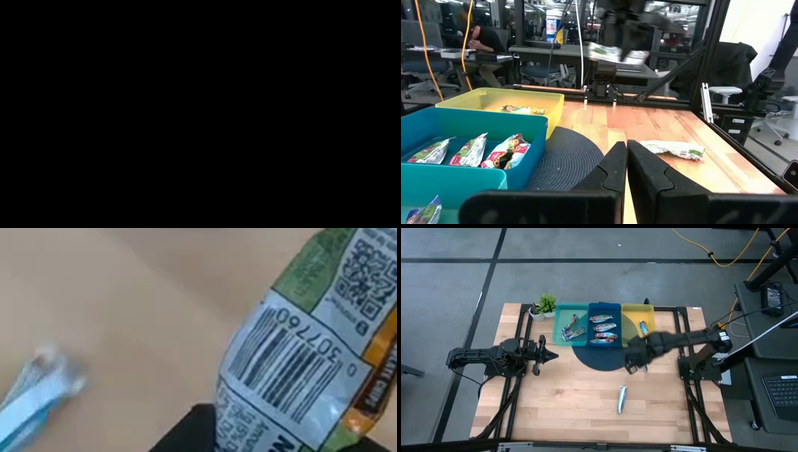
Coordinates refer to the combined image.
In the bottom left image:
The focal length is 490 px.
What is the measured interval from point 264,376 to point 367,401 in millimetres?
18

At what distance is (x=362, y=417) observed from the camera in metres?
0.083

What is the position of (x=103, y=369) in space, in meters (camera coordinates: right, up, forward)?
(-0.060, -0.019, 0.306)

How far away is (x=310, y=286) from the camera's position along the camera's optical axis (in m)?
0.085

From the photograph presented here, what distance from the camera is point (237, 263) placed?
299 mm

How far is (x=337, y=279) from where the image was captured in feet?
0.273

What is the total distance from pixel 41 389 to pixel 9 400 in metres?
0.025

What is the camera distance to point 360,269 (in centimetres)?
8.2

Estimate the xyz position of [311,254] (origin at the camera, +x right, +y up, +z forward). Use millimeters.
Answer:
(20, 15, 87)

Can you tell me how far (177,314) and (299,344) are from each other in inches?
8.73

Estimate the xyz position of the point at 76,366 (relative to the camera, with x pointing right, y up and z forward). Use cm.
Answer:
(-7.6, -1.7, 30.4)

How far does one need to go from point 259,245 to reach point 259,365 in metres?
0.223

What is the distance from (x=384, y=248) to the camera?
0.268ft

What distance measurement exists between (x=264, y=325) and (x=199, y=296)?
0.709 ft

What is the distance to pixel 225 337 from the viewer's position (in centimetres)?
30.6

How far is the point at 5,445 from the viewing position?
0.290 meters

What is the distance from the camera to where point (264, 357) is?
85 millimetres

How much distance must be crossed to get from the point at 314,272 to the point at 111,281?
227mm
